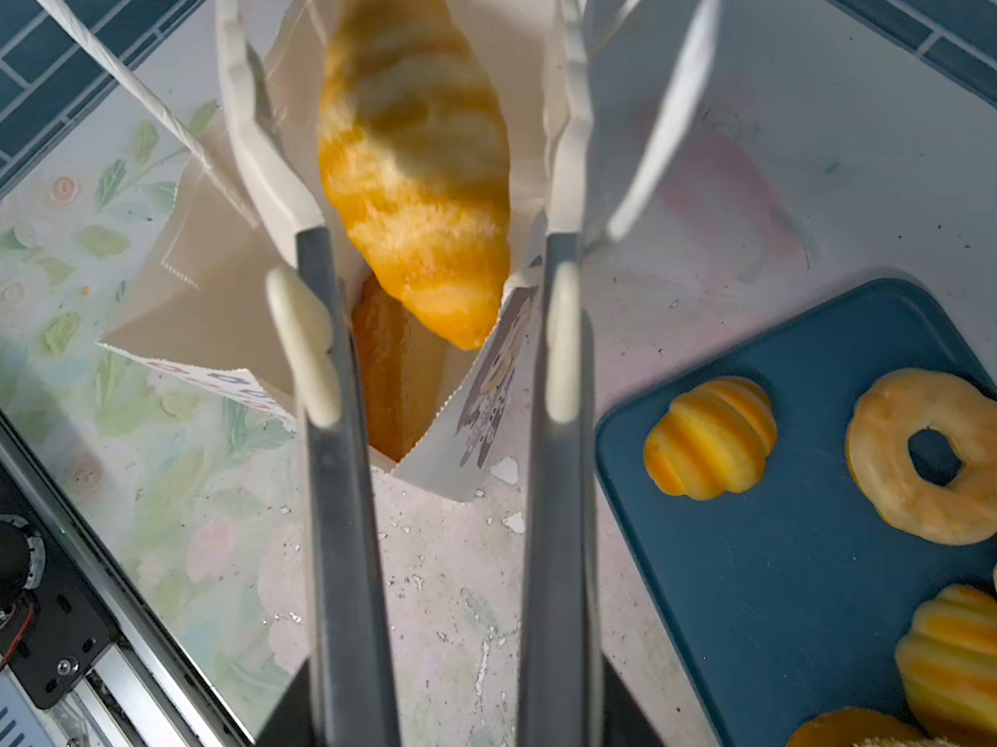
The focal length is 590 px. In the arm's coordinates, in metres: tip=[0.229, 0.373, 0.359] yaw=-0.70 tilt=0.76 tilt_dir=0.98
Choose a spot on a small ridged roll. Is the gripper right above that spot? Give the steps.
Small ridged roll: at (979, 696)
Going straight down, the gripper lands at: (440, 683)
Error right in the image ≈ 0.278 m
Error up in the image ≈ -0.066 m
Image right, in the arm's axes = (cos(yaw), sin(yaw)) = (cos(-0.70), sin(-0.70)) = (0.765, -0.644)
Image up, in the arm's axes = (-sin(yaw), cos(yaw)) = (0.644, 0.765)
Move = error right × image right + error up × image up = 0.278 × (0.765, -0.644) + (-0.066) × (0.644, 0.765) = (0.170, -0.230) m
New position = tip + move = (0.229, 0.373) + (0.170, -0.230) = (0.399, 0.143) m
Length of the move = √(0.170² + (-0.230)²) = 0.286 m
Lined up (within 0.02 m)? 0.286 ≥ 0.02, so no
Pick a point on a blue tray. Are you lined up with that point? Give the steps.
Blue tray: at (792, 586)
Going straight down, the gripper lands at: (440, 683)
Error right in the image ≈ 0.201 m
Error up in the image ≈ -0.014 m, ignoring height (the point only appears above the landing spot because of the viewpoint)
Image right, in the arm's axes = (cos(yaw), sin(yaw)) = (cos(-0.70), sin(-0.70)) = (0.765, -0.644)
Image up, in the arm's axes = (-sin(yaw), cos(yaw)) = (0.644, 0.765)
Move = error right × image right + error up × image up = 0.201 × (0.765, -0.644) + (-0.014) × (0.644, 0.765) = (0.145, -0.140) m
New position = tip + move = (0.229, 0.373) + (0.145, -0.140) = (0.374, 0.233) m
Length of the move = √(0.145² + (-0.140)²) = 0.202 m
Lined up (within 0.02 m)? 0.202 ≥ 0.02, so no
